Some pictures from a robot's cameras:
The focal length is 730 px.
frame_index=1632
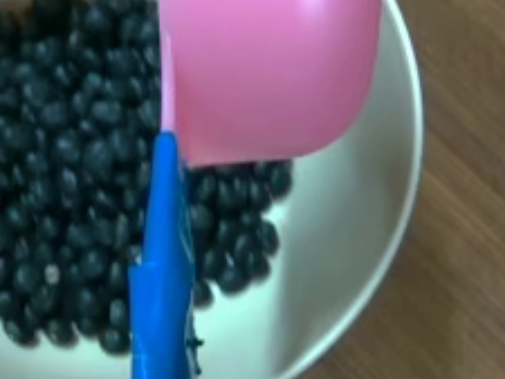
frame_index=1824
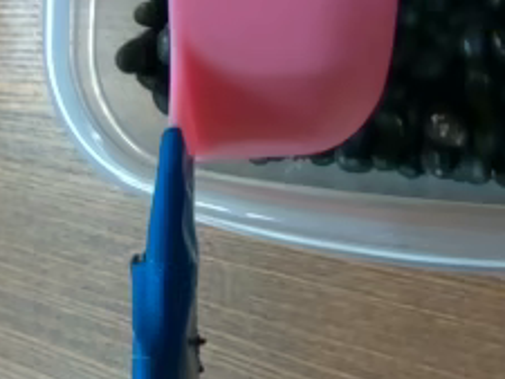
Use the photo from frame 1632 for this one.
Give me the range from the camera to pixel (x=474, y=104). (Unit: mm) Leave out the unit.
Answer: 311
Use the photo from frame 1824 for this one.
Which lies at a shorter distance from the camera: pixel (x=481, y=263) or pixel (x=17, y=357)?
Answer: pixel (x=481, y=263)
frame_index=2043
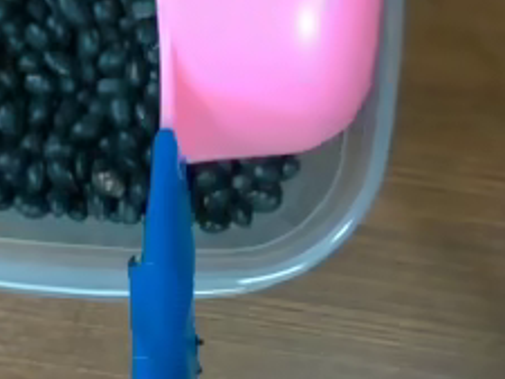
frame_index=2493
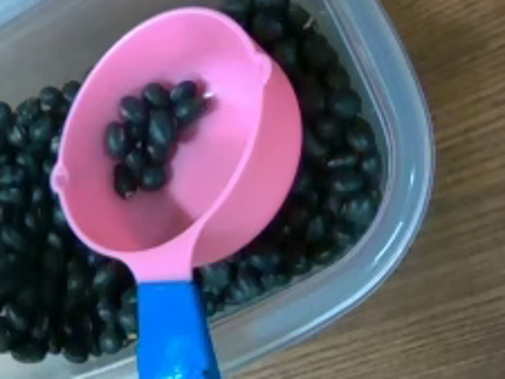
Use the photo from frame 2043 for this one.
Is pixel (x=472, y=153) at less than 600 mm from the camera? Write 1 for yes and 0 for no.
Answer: 1
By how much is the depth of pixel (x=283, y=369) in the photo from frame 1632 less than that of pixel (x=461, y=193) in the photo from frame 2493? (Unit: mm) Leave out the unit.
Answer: 67
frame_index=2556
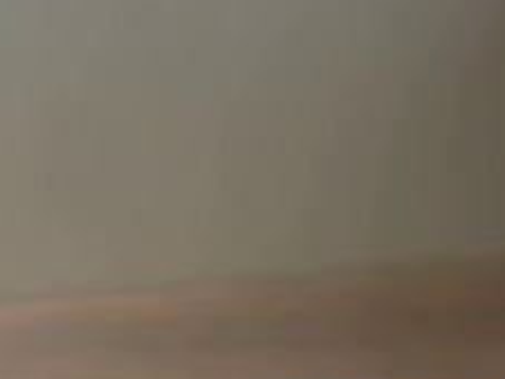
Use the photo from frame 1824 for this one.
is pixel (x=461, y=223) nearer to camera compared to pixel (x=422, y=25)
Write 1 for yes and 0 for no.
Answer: 1
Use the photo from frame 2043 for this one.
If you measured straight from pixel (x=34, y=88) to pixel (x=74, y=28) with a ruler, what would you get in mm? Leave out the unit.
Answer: 21
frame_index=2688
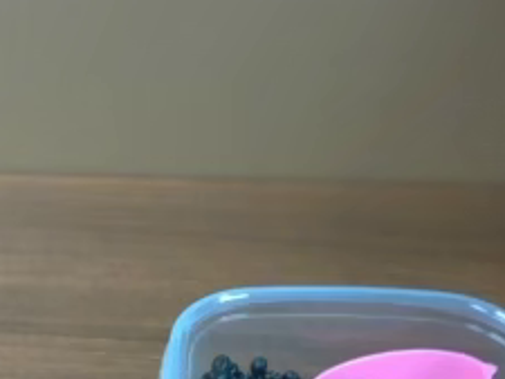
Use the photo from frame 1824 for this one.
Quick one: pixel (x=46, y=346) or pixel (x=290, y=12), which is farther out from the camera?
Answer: pixel (x=46, y=346)
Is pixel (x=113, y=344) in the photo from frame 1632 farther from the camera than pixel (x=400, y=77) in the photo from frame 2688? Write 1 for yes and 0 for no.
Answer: 0
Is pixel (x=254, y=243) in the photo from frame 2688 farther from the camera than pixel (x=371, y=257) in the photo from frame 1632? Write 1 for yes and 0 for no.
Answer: 1
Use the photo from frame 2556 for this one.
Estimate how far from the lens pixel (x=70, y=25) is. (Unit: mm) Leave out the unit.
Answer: 576
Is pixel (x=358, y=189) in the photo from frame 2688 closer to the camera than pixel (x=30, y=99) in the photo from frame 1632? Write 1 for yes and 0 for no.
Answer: 0
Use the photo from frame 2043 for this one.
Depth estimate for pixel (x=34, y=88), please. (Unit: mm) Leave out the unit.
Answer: 196
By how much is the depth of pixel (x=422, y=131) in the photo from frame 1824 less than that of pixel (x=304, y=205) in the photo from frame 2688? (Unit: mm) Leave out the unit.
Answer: 420
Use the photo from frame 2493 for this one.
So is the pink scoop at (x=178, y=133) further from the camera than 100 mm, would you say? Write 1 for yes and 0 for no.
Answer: 1
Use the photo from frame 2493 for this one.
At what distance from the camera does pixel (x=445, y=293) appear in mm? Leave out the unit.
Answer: 240
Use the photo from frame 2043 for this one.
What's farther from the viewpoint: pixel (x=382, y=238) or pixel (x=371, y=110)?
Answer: pixel (x=382, y=238)
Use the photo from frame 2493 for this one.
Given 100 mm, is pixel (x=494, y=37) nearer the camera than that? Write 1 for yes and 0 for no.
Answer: 0
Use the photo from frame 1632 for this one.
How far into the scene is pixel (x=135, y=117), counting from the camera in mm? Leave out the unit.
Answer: 228
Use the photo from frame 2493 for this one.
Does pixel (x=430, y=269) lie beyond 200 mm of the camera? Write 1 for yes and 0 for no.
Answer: 1
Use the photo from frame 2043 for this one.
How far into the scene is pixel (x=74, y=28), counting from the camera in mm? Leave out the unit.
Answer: 200
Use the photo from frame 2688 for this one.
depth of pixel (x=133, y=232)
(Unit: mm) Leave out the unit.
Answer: 541
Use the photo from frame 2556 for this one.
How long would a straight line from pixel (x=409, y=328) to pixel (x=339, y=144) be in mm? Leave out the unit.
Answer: 162
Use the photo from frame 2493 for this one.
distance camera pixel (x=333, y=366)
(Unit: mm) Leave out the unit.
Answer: 246
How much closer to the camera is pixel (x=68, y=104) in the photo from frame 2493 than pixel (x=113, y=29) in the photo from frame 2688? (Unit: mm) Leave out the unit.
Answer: 335
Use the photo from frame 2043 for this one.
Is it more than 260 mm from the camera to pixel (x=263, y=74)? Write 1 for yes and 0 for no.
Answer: 0
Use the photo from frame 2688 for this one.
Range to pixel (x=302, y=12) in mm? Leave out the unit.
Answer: 582
